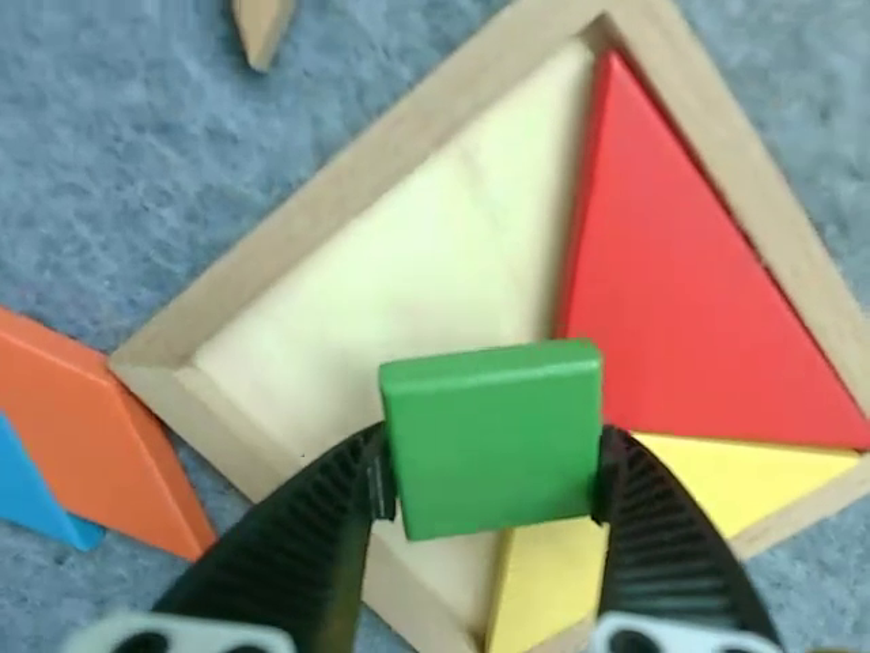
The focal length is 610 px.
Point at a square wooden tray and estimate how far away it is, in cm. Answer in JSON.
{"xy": [341, 178], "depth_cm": 10.6}
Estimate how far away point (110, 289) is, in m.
0.122
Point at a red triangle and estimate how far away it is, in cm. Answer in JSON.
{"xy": [680, 328], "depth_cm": 11.3}
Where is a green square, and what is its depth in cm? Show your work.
Position in the image: (490, 429)
Edge pixels: (365, 456), (601, 425)
Apparent size = √((601 − 365)² + (456 − 425)²) = 238 px
True size ≈ 4.1 cm
Depth = focal length × true size ÷ apparent size = 610 × 4.1 ÷ 238 = 10.5 cm
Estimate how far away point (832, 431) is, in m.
0.121
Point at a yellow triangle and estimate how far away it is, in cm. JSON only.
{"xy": [707, 482], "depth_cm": 12.5}
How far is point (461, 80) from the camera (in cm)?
10.0
